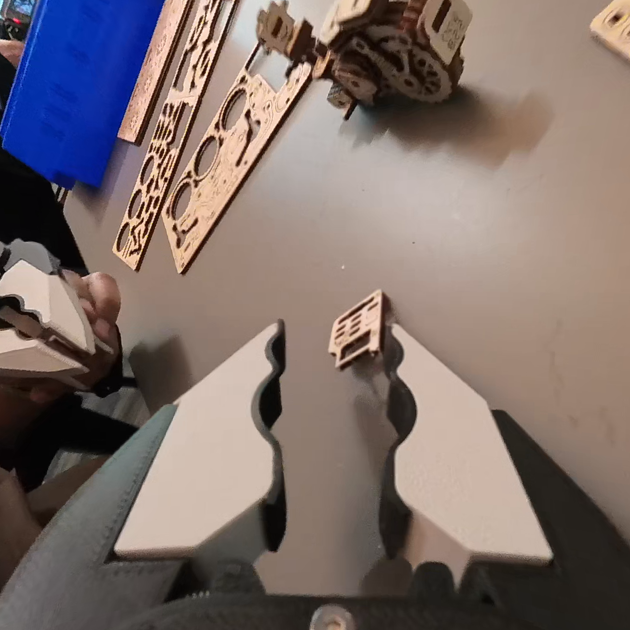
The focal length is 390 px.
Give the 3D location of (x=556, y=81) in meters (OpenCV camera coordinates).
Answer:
(0.083, -0.077, 0.138)

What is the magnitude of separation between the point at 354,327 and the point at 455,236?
53 mm

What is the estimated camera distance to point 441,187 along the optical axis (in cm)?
16.0

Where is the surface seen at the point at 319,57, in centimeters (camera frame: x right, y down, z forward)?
(0.4, -11.7, 19.7)

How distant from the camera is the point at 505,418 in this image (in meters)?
0.084

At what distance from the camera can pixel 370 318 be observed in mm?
159

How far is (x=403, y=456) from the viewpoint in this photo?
7.6 cm

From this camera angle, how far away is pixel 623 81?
122 mm

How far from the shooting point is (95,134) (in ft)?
1.817

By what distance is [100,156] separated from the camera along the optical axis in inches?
22.32

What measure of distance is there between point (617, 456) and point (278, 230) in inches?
7.59

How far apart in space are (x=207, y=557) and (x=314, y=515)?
0.109 metres

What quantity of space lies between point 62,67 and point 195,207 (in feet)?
1.108

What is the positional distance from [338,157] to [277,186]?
5.1 cm

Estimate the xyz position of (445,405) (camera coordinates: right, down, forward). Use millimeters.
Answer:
(32, 22, 89)

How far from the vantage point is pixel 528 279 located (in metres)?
0.124

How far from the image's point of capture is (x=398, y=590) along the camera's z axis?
0.397ft
